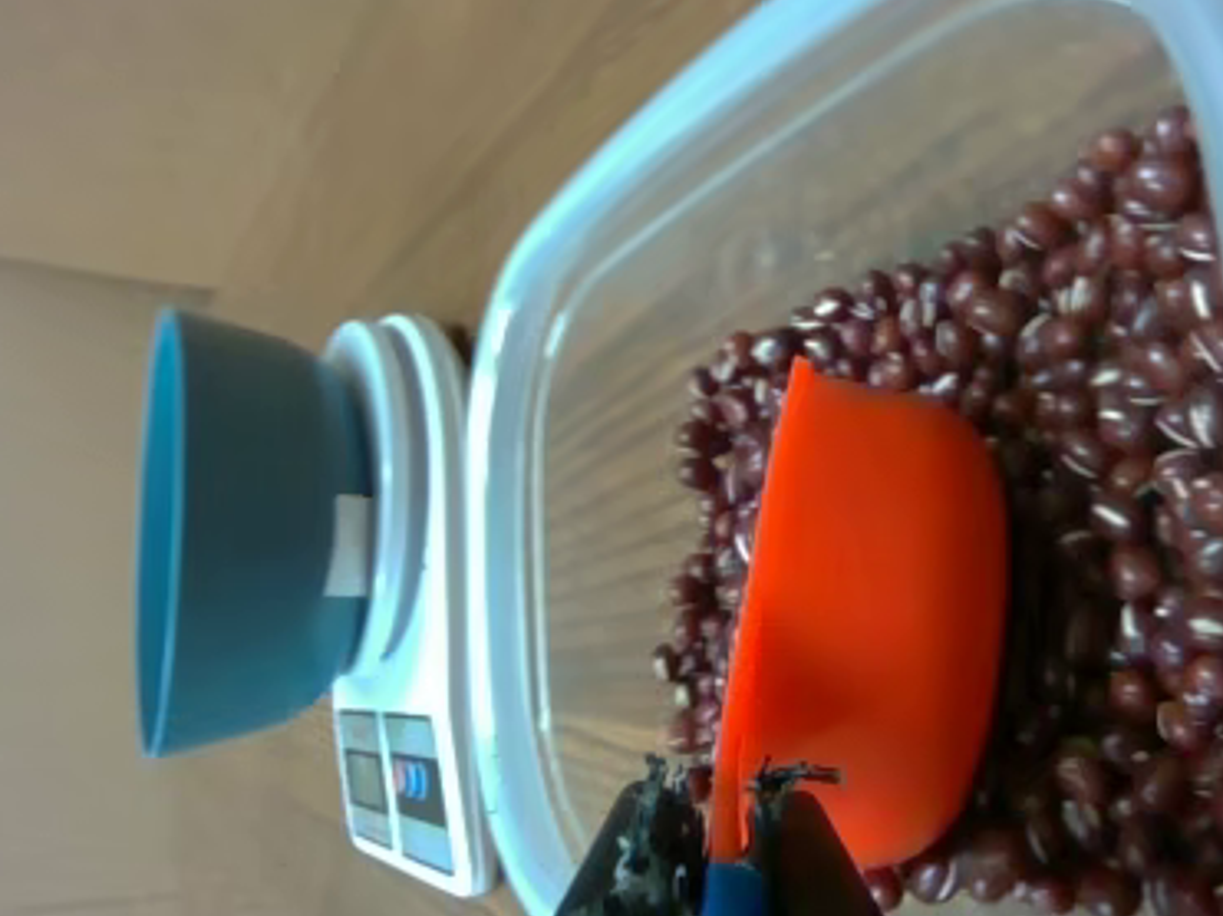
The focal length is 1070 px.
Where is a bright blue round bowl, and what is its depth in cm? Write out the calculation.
Pixel: (252, 459)
Edge pixels: (243, 734), (264, 336)
Apparent span = √((264 - 243)² + (734 - 336)²) = 399 px
Actual span ≈ 14.0 cm
Depth = focal length × actual span / apparent span = 1070 × 14.0 / 399 = 37.5 cm
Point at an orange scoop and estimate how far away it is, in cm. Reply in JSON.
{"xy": [868, 647], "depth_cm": 11.7}
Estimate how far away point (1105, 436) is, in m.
0.133
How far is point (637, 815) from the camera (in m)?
0.082
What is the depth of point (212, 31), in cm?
61.4
